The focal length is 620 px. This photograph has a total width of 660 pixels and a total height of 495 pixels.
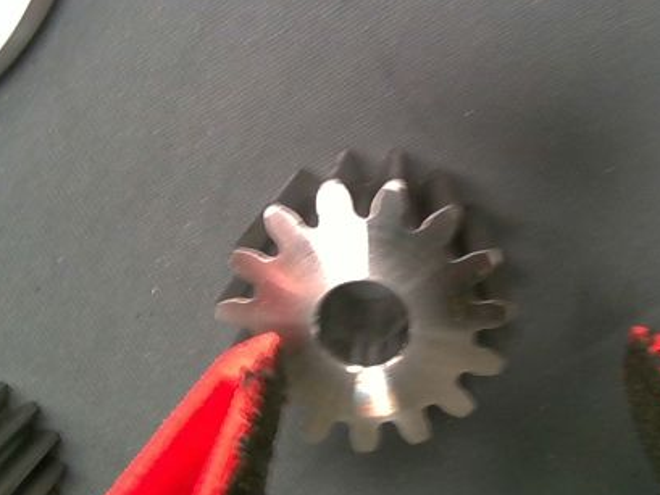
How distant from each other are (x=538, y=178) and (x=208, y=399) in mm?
77

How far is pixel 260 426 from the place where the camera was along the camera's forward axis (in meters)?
0.081

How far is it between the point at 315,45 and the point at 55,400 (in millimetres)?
97

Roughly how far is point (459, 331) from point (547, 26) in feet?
0.201

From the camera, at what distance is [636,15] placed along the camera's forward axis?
0.110 metres

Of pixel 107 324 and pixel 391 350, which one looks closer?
pixel 391 350

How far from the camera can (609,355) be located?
0.131 meters

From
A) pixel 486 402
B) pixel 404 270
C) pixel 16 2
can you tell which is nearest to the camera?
pixel 404 270

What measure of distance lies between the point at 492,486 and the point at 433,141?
0.269 feet

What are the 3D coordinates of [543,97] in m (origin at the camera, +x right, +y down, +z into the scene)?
(0.042, -0.030, 0.117)

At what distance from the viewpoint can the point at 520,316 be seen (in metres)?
0.131

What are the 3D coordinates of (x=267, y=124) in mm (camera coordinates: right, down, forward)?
(-12, -25, 126)

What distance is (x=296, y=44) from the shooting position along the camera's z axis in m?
0.120

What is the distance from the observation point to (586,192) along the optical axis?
0.121m

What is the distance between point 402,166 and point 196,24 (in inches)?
1.93

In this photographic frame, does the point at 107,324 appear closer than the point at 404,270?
No

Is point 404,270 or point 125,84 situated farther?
point 125,84

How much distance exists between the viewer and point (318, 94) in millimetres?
123

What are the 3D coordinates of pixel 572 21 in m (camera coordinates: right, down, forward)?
(0.047, -0.044, 0.112)

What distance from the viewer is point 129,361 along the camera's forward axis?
0.143m

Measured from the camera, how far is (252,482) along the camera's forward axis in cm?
7.6

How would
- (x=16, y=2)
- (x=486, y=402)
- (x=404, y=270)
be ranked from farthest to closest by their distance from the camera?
(x=486, y=402)
(x=16, y=2)
(x=404, y=270)
